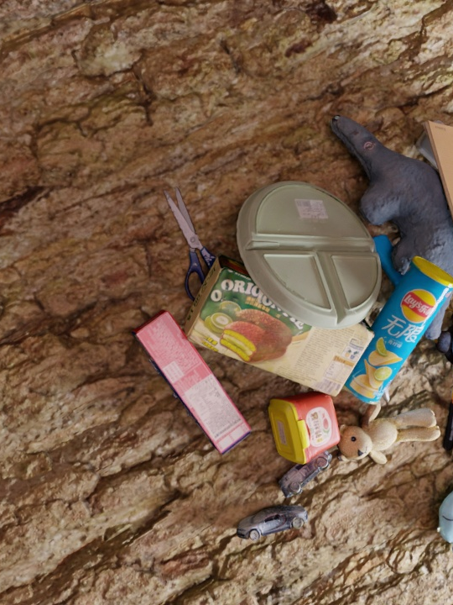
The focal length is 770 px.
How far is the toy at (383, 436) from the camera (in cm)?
113.6
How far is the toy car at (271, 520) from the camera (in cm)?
110.2
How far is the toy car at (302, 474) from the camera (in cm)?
111.8
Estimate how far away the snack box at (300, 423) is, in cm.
109.7
